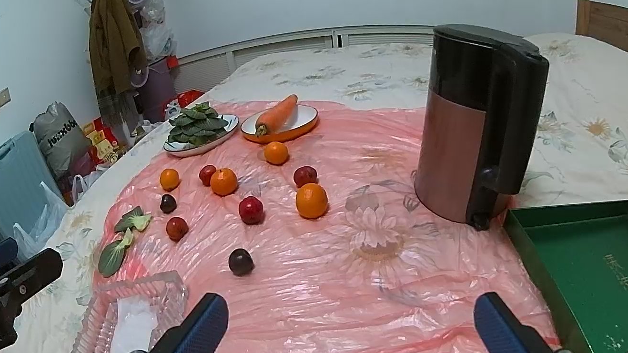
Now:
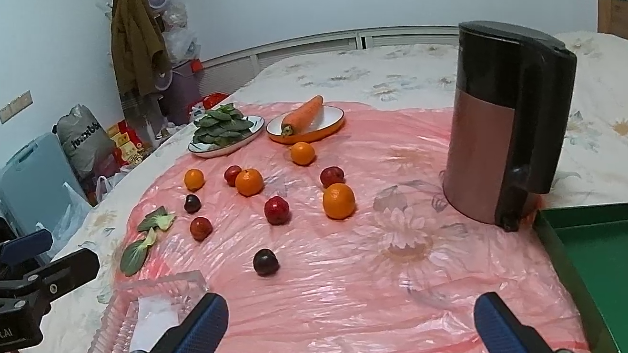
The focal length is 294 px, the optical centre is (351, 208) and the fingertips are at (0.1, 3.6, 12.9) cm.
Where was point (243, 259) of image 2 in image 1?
[219, 259]
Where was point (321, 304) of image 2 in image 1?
[296, 302]
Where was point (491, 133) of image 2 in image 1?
[462, 135]
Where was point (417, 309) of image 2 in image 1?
[388, 307]
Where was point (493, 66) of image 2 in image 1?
[465, 70]
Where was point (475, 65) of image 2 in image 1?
[447, 68]
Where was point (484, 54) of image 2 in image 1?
[456, 58]
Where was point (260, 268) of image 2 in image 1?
[236, 268]
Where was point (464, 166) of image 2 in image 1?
[436, 166]
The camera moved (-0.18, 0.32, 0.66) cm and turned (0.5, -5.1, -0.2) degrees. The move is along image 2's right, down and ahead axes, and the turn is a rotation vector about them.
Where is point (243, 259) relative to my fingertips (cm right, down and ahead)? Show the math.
Same point in image 1: (219, 259)
Lens distortion: small
Corrected for the turn = (219, 259) rotated by (-0.5, 5.1, 0.2) degrees = (249, 259)
Disparity in x = 249 - 243 = 6 px, too small to triangulate
Depth by eye ~ 32.2 cm
Right of the camera ~ -12.5 cm
Down from the camera ~ 5.9 cm
Offset = (right, down, depth) - fingertips = (-12.5, 5.9, 32.2) - (0.1, 3.6, 12.9) = (-12.6, 2.3, 19.3) cm
Would the fingertips close on that exact spot? no
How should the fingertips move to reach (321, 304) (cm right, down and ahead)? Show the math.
Same point in image 1: (296, 302)
Lens distortion: small
Corrected for the turn = (296, 302) rotated by (-0.5, 5.1, 0.2) degrees = (322, 303)
Disparity in x = 322 - 321 = 1 px, too small to triangulate
Depth by eye ~ 25.8 cm
Right of the camera ~ -2.7 cm
Down from the camera ~ 8.7 cm
Offset = (right, down, depth) - fingertips = (-2.7, 8.7, 25.8) - (0.1, 3.6, 12.9) = (-2.8, 5.1, 12.9) cm
Would the fingertips close on that exact spot? no
